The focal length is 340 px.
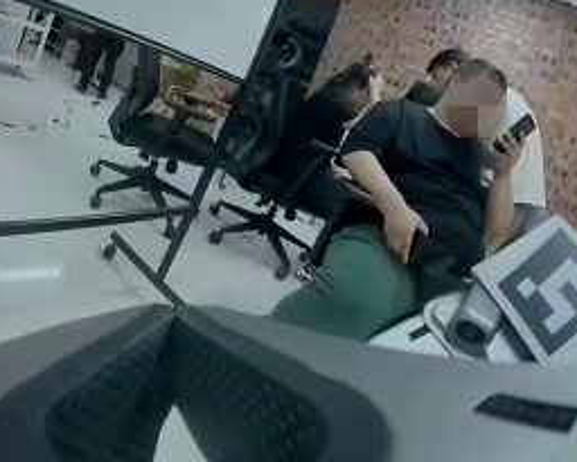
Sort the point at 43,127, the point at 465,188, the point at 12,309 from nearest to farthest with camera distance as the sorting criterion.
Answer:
1. the point at 12,309
2. the point at 465,188
3. the point at 43,127

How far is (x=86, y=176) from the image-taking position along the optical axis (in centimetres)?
179.7

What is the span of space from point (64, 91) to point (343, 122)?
313.8 centimetres

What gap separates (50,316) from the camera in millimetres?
953

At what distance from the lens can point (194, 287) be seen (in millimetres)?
1538

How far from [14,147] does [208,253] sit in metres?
1.355

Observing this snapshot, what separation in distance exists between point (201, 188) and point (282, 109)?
0.878 meters

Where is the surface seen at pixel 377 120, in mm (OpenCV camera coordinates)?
(332, -379, 1221)

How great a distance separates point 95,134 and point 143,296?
1.868 m

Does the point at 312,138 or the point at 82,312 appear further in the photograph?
the point at 312,138

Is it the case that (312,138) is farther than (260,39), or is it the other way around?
(312,138)

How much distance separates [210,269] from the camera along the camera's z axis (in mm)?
1733

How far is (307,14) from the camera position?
245.0 centimetres

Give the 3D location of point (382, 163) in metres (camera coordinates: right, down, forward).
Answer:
(0.336, -0.227, 1.239)

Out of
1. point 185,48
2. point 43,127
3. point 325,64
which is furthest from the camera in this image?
point 325,64

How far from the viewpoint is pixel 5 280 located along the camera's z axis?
0.922 meters

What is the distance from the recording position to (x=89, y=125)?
254.4cm

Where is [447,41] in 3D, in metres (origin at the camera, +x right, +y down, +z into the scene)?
(1.553, -1.596, 2.849)

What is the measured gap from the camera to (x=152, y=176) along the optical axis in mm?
1849

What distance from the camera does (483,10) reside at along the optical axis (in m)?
2.667

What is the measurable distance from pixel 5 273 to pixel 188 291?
29.69 inches

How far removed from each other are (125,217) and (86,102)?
3.096m

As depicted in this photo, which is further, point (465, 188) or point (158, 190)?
point (158, 190)
